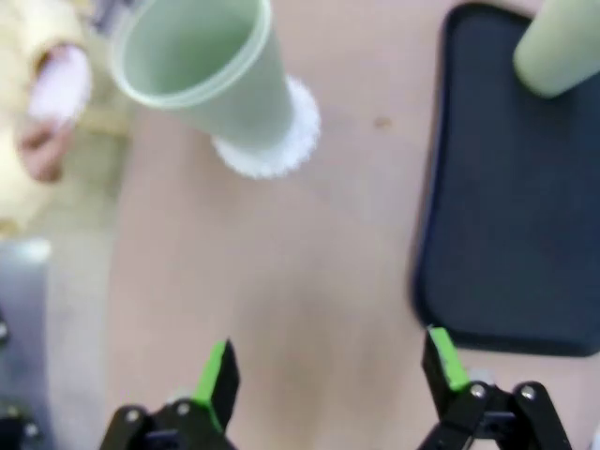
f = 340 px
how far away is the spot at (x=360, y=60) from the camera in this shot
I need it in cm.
Estimated at 28cm.
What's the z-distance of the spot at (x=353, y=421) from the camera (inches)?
It's 11in away.
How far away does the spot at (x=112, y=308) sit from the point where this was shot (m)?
It's roughly 0.31m from the lens.
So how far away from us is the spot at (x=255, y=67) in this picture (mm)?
Close to 142mm.
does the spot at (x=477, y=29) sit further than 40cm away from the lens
no
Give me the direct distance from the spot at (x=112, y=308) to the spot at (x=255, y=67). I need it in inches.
The distance is about 11in.
